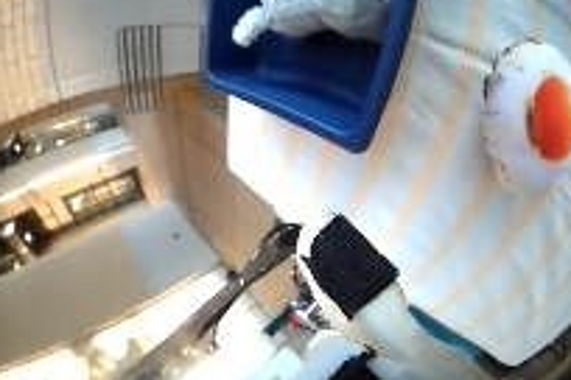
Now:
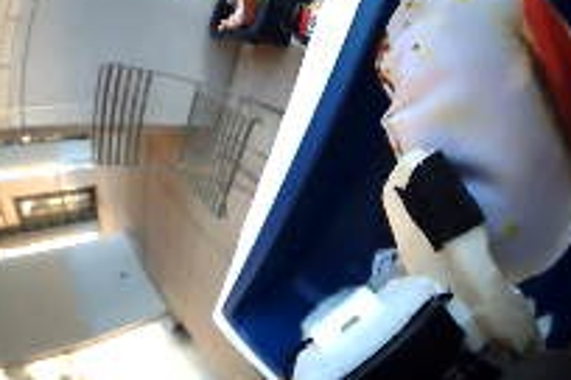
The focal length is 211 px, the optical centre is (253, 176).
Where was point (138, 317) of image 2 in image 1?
[192, 271]
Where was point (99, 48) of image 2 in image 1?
[112, 20]
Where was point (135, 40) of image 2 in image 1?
[141, 7]
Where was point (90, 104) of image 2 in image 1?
[115, 67]
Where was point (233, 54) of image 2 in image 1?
out of view
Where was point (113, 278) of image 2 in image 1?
[166, 241]
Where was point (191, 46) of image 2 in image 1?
out of view
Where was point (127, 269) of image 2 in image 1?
[178, 229]
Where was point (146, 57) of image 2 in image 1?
[154, 18]
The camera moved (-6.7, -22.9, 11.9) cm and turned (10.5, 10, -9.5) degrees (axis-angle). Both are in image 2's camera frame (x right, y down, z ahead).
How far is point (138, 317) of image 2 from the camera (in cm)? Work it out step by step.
Same point in image 1: (192, 271)
Lens distortion: too large to triangulate
Depth by eye ≈ 249.6 cm
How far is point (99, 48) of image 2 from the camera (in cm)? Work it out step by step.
Same point in image 1: (112, 20)
Lens distortion: too large to triangulate
Depth by eye ≈ 76.3 cm
